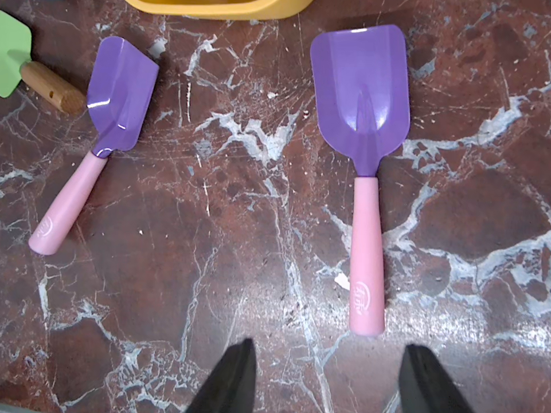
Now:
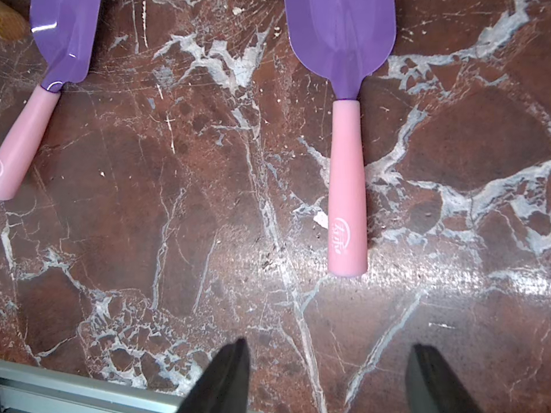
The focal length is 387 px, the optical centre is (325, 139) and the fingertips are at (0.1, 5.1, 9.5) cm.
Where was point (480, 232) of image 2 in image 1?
[484, 296]
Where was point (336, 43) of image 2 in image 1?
[358, 127]
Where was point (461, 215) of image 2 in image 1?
[468, 281]
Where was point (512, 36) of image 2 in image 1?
[508, 128]
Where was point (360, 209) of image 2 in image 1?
[378, 273]
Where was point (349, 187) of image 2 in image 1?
[369, 253]
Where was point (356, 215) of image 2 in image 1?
[375, 278]
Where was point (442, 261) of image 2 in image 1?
[451, 322]
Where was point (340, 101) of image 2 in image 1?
[361, 178]
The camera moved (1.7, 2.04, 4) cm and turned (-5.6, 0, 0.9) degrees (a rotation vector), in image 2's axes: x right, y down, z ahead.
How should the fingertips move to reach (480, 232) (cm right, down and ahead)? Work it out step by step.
Match in image 1: (484, 296)
Lens distortion: small, but non-square pixels can throw off triangulation
Estimated depth ~ 24.3 cm
Right of the camera ~ 9.7 cm
Down from the camera ~ 5.4 cm
Offset = (right, down, depth) - fingertips = (9.7, 5.4, 24.3) - (0.1, 5.1, 9.5) = (9.6, 0.3, 14.8) cm
Would the fingertips close on that exact spot? no
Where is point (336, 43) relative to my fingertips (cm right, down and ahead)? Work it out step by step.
Match in image 1: (358, 127)
Lens distortion: small, but non-square pixels can throw off triangulation
Estimated depth ~ 24.6 cm
Right of the camera ~ 0.7 cm
Down from the camera ~ -5.7 cm
Offset = (right, down, depth) - fingertips = (0.7, -5.7, 24.6) - (0.1, 5.1, 9.5) = (0.6, -10.8, 15.1) cm
Would the fingertips close on that exact spot? no
